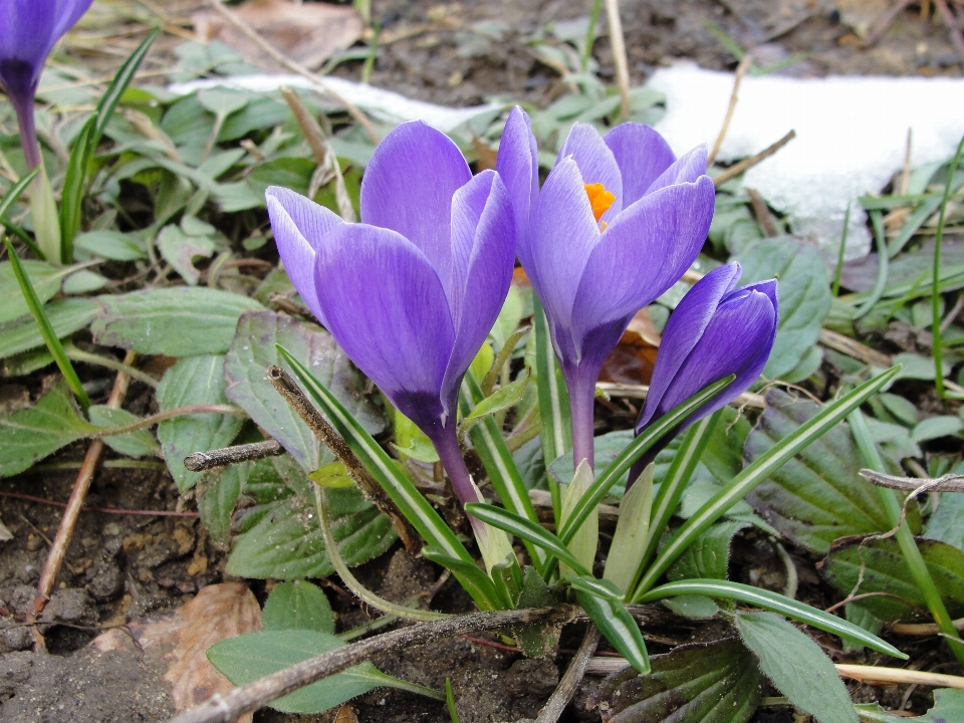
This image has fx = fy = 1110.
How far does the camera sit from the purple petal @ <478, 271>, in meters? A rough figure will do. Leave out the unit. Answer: 0.19
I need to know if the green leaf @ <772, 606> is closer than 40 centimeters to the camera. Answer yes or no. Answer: yes
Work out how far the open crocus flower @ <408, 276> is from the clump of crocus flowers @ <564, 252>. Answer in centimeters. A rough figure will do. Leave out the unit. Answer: 4
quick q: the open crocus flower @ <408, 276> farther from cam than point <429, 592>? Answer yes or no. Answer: no
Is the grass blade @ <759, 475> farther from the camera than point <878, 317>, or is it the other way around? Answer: point <878, 317>
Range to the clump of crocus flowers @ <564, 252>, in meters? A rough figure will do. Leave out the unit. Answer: 0.20
